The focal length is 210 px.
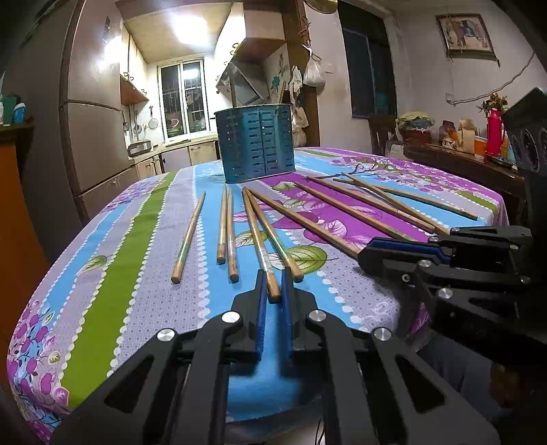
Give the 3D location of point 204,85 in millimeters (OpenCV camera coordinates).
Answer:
(-1156, -2318, 2759)

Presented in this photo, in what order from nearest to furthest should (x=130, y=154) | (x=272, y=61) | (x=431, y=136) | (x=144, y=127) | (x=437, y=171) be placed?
1. (x=437, y=171)
2. (x=431, y=136)
3. (x=272, y=61)
4. (x=130, y=154)
5. (x=144, y=127)

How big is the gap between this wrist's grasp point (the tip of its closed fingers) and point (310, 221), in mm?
84

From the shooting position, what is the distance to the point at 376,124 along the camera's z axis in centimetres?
159.1

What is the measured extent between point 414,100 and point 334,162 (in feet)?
7.27

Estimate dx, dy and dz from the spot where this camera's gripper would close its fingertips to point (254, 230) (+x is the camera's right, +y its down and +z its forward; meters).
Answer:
(-0.019, -0.031, 0.064)

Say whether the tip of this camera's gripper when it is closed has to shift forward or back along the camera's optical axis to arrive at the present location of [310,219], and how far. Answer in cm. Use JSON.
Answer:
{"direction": "forward", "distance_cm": 7.9}

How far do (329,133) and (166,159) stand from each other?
7.332 ft

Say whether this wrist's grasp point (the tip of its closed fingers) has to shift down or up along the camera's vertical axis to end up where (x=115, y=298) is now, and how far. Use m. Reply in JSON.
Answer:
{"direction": "down", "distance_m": 0.021}

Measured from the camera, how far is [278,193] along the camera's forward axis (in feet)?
0.97

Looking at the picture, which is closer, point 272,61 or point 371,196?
point 371,196

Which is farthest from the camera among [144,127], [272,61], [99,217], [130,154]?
[144,127]

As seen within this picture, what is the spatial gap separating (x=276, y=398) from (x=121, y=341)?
0.314 ft

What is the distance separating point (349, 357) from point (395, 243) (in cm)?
9.0

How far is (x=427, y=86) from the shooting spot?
137.9 centimetres

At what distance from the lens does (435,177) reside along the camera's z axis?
0.32 metres

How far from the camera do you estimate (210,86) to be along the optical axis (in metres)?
2.75

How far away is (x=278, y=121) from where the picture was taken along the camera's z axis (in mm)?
358

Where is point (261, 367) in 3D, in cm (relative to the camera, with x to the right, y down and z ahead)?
(-0.6, 6.4, 7.9)

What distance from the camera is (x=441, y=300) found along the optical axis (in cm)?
6.0

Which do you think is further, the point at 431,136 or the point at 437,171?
the point at 431,136

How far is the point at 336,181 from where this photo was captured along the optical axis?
32.3 centimetres

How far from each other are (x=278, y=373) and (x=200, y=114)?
369.9cm

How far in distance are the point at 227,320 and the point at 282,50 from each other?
2.14m

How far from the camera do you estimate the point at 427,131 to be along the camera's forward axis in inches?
58.48

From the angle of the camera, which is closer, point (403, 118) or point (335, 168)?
point (335, 168)

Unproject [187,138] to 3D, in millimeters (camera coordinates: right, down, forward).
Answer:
(-1383, -1389, 2927)
